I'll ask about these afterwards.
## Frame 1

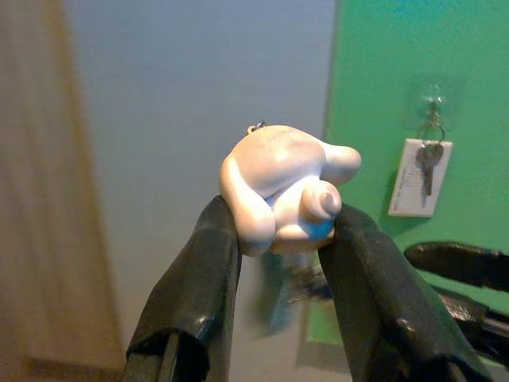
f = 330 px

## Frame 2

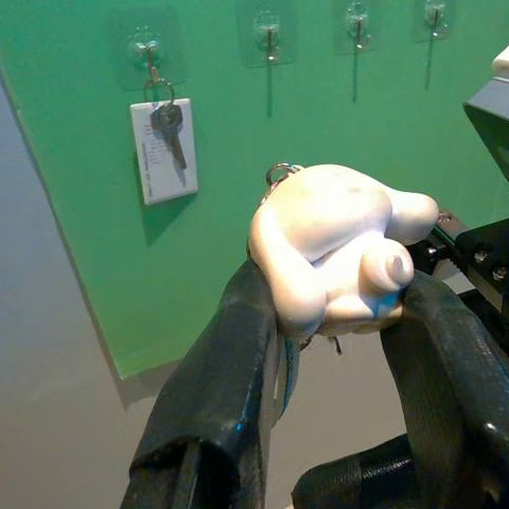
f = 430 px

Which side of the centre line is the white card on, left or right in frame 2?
Left.

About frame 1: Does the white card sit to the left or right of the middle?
Right.

